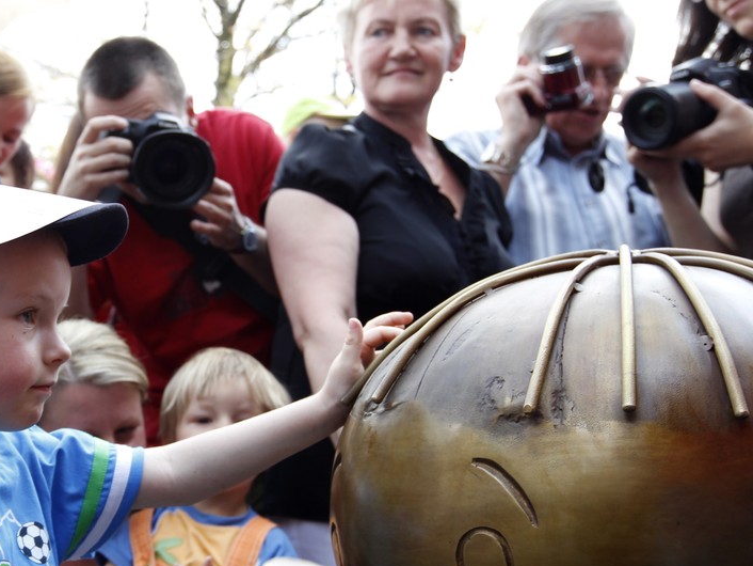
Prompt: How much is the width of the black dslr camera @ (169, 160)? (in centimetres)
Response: 13.2 centimetres

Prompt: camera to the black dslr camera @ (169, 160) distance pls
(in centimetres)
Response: 278.5 centimetres

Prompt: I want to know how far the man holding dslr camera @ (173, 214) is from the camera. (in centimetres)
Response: 288.8 centimetres

